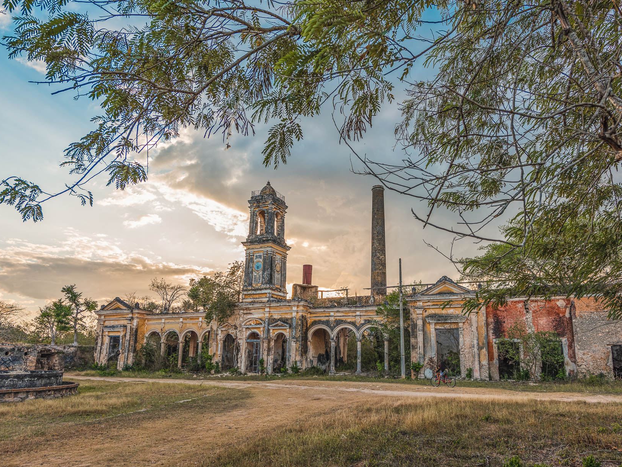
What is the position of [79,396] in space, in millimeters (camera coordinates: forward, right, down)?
(13992, -8168, 5774)

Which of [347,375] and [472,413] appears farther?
[347,375]

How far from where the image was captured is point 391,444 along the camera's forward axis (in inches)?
237

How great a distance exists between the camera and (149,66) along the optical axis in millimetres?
3697

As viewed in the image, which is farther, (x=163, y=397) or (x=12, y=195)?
(x=163, y=397)

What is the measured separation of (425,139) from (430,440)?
4.97 m

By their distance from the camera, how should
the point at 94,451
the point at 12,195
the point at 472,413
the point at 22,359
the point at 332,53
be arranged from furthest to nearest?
the point at 22,359
the point at 472,413
the point at 94,451
the point at 12,195
the point at 332,53

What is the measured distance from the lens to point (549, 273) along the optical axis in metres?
4.37

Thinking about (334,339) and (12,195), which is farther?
(334,339)

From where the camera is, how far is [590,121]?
2601 mm

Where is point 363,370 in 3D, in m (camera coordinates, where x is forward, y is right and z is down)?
(24.95, 3.52, 9.01)

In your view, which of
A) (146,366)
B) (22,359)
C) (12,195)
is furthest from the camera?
(146,366)

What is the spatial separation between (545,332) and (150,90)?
20.7 metres

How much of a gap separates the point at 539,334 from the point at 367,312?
9732 mm

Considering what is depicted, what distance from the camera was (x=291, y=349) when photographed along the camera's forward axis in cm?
2441

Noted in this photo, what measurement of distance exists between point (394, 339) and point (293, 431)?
1645cm

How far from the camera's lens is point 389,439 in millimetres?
6351

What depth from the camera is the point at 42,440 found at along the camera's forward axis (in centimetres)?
741

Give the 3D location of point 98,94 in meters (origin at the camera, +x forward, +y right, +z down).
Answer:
(3.16, -1.70, -1.12)

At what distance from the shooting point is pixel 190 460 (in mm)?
5652

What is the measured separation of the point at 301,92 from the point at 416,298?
64.0 ft

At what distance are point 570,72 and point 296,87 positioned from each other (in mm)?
2674

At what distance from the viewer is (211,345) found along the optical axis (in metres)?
27.6
